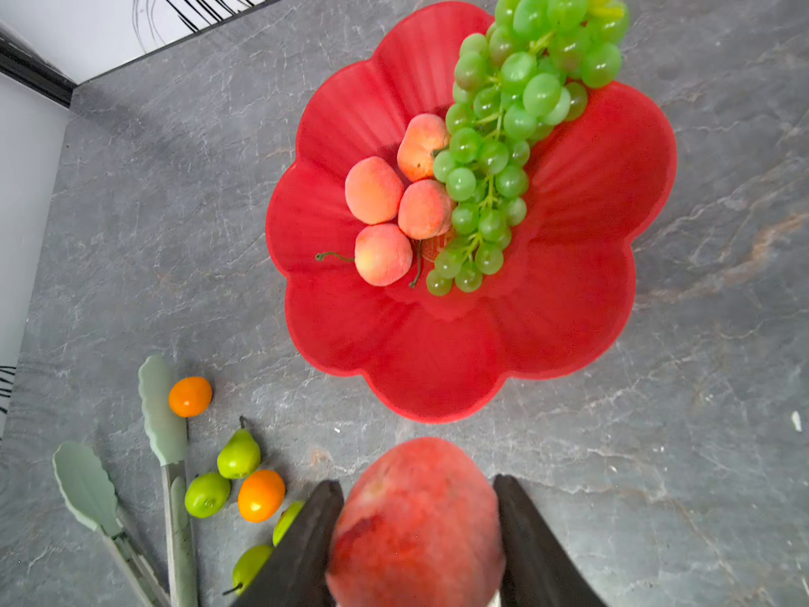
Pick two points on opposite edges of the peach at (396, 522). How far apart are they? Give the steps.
Physical span ≈ 3.7 cm
Opposite edges: (337, 522), (498, 522)
Span in the image = 498 - 337 = 161 px
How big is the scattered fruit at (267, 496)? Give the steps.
Physical span ≈ 3.3 cm
Opposite edges: (238, 496), (284, 496)
Span in the image = 284 - 238 = 46 px
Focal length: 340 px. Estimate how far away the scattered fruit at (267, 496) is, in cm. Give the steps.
Distance = focal length * physical span / span in the image = 340 * 3.3 / 46 = 24.4 cm
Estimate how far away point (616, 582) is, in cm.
19.1
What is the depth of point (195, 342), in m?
0.336
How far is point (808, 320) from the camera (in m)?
0.180
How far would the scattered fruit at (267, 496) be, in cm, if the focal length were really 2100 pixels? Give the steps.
Distance = focal length * physical span / span in the image = 2100 * 3.3 / 46 = 150.7 cm
